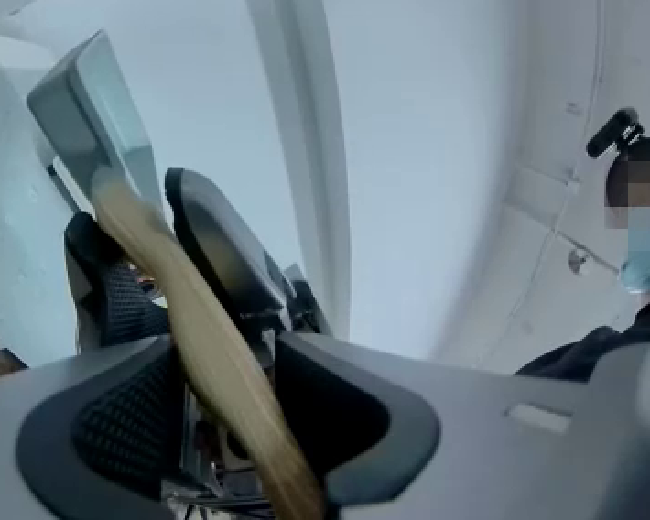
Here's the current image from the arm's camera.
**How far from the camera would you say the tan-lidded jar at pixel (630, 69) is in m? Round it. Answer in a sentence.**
No tan-lidded jar in view, so I can't say.

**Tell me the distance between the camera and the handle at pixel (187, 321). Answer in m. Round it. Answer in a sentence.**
The distance between the lens and the handle at pixel (187, 321) is 0.09 m.

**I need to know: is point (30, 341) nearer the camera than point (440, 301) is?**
yes

